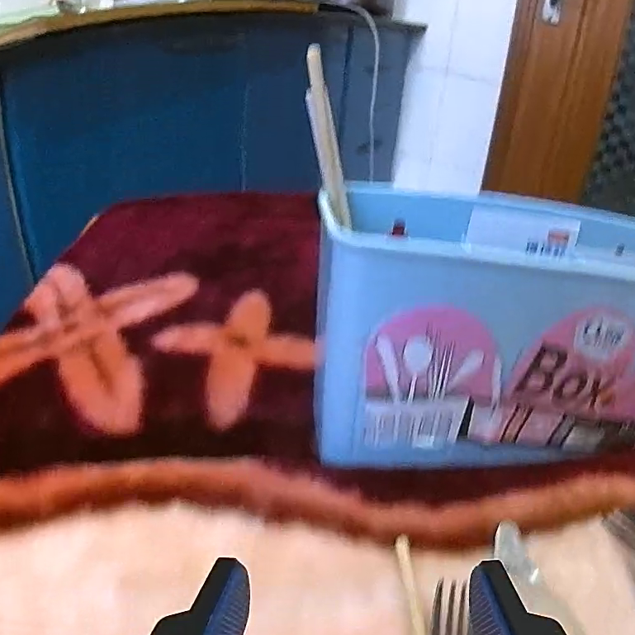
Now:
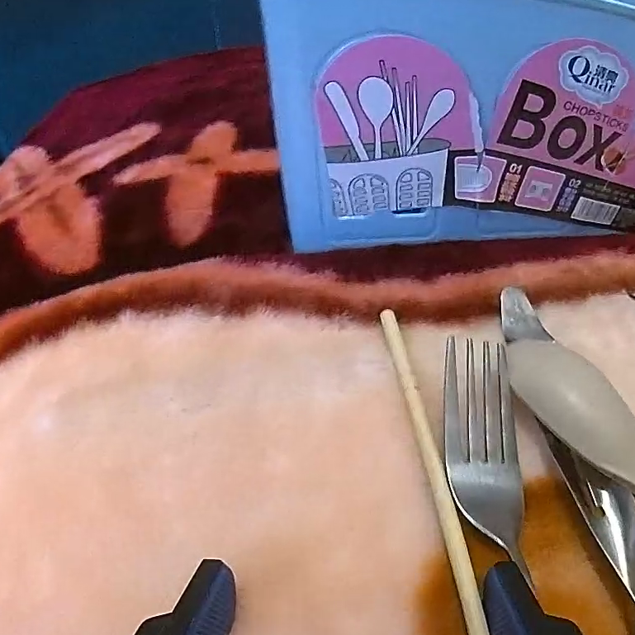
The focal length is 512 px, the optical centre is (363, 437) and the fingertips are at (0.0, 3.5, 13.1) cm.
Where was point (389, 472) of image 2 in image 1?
out of view
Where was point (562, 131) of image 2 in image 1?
[567, 382]
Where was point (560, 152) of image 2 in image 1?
[562, 398]
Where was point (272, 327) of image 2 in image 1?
[307, 541]
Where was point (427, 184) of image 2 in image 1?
[446, 424]
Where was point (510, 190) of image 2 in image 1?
[514, 429]
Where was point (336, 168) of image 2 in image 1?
[372, 404]
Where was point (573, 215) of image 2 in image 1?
[563, 447]
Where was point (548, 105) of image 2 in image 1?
[559, 363]
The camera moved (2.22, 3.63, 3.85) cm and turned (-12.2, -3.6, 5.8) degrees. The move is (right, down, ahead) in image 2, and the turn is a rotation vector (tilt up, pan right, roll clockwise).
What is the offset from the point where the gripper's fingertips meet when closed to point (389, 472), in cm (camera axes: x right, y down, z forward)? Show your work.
Match in image 1: out of view, so can't triangulate
Depth by eye ≈ 13.7 cm
Right of the camera = (x - centre x) · depth / focal length = (389 - 363) · 13.7 / 512 = 0.7 cm
Down from the camera = (y - centre y) · depth / focal length = (472 - 437) · 13.7 / 512 = 0.9 cm
Offset = (right, down, depth) - fingertips = (0.7, 0.9, 13.7) - (0.0, 3.5, 13.1) = (0.7, -2.6, 0.6) cm
If I closed now, would that point be between the fingertips? no
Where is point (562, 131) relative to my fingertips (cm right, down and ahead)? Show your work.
Match in image 1: (567, 382)
Lens distortion: too large to triangulate
Depth by eye ≈ 15.2 cm
Right of the camera ≈ 7.3 cm
Down from the camera ≈ -11.2 cm
Offset = (right, down, depth) - fingertips = (7.3, -11.2, 15.2) - (0.0, 3.5, 13.1) = (7.3, -14.7, 2.1) cm
If I closed now, would that point be between the fingertips? no
